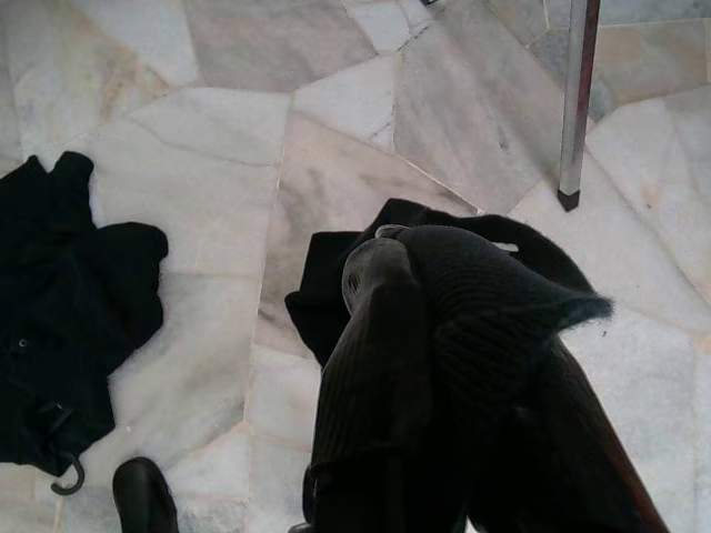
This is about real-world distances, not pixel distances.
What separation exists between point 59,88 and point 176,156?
0.253 m

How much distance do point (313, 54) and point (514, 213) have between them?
0.423 metres

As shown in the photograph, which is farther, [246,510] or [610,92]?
[610,92]

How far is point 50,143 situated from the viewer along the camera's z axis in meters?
0.745

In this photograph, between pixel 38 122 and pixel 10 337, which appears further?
pixel 38 122

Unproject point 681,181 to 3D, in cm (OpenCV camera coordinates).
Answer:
(50.8, -12.4, 70.7)

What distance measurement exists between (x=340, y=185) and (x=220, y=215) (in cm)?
19.3

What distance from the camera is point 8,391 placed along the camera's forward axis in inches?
24.82

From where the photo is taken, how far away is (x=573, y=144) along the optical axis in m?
0.610

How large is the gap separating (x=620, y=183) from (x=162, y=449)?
2.602ft

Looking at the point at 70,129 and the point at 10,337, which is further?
the point at 70,129

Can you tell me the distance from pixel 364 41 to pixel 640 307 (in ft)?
1.991

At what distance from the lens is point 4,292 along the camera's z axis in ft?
2.140

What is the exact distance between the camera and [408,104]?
73.5cm

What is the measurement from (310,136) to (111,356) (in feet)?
1.465

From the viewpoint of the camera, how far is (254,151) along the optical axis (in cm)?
72.6

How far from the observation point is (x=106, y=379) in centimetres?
64.9

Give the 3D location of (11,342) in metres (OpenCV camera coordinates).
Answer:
(-0.488, 0.116, 0.633)

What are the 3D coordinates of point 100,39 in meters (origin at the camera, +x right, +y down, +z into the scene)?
(-0.449, -0.387, 0.784)

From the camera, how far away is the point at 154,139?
0.737 metres

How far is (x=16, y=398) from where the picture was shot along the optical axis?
630mm
